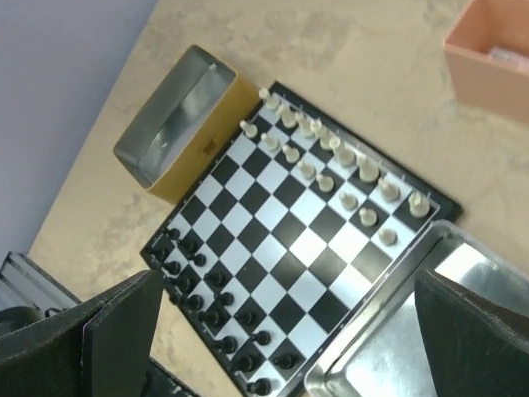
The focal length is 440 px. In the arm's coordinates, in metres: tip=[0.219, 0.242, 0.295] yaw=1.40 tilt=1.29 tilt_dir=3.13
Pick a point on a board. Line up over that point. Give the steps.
Board: at (296, 266)
Spot straight below the gripper: (441, 347)
Gap right in the image ~ -0.133 m
Gap up in the image ~ 0.087 m
Image right, in the arm's axes = (cos(yaw), sin(yaw)) = (cos(1.40), sin(1.40)) = (0.170, 0.985)
Image up, in the arm's axes = (-sin(yaw), cos(yaw)) = (-0.985, 0.170)
Move = gap right * image right + gap up * image up = -0.133 * (0.170, 0.985) + 0.087 * (-0.985, 0.170) = (-0.108, -0.116) m
Goal = tip + move = (0.219, 0.242) + (-0.108, -0.116) = (0.111, 0.126) m
Distance to move = sqrt((-0.108)**2 + (-0.116)**2) = 0.158 m
Lined up before the move (within 0.02 m)? 0.158 >= 0.02, so no
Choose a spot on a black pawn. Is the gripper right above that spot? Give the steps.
Black pawn: at (257, 387)
Spot straight below the gripper: (441, 347)
Gap right in the image ~ -0.172 m
Gap up in the image ~ -0.033 m
Image right, in the arm's axes = (cos(yaw), sin(yaw)) = (cos(1.40), sin(1.40)) = (0.170, 0.985)
Image up, in the arm's axes = (-sin(yaw), cos(yaw)) = (-0.985, 0.170)
Move = gap right * image right + gap up * image up = -0.172 * (0.170, 0.985) + (-0.033) * (-0.985, 0.170) = (0.003, -0.175) m
Goal = tip + move = (0.219, 0.242) + (0.003, -0.175) = (0.222, 0.067) m
Distance to move = sqrt(0.003**2 + (-0.175)**2) = 0.175 m
Lined up (within 0.02 m)? 0.175 >= 0.02, so no
